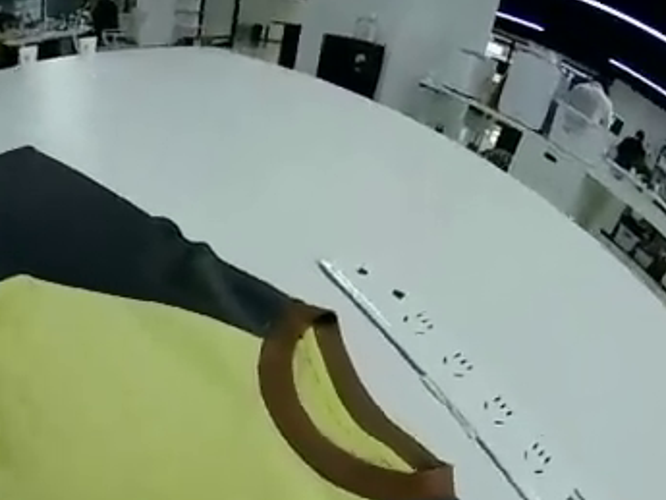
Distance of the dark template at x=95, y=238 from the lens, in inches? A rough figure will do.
I'd estimate 11 inches.
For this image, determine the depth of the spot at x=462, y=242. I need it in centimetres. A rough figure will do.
That's 45 centimetres.
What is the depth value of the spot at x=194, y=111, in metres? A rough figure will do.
0.63 metres or so.
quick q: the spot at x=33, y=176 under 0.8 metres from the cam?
yep
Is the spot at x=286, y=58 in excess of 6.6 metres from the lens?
nope
